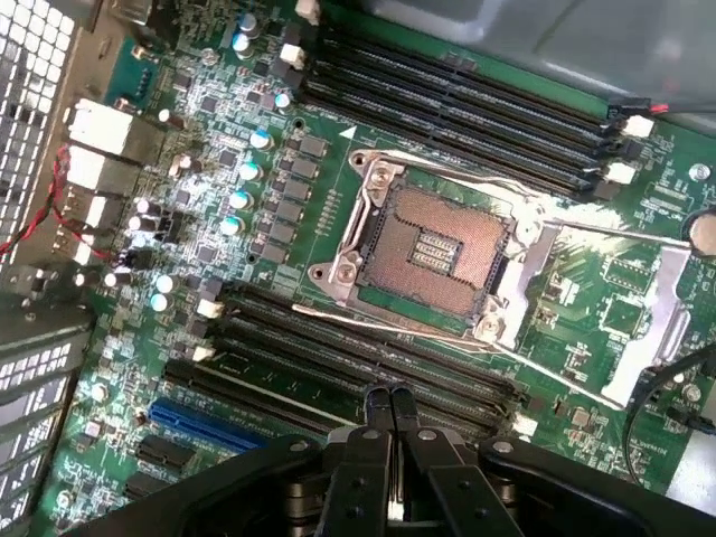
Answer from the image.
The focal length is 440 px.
[request] What is the direct line distance between point (20, 129) and point (26, 425)? Give it in centimetres. Format: JSON
[reply] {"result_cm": 12.7}
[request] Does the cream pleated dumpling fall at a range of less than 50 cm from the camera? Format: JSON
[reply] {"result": null}
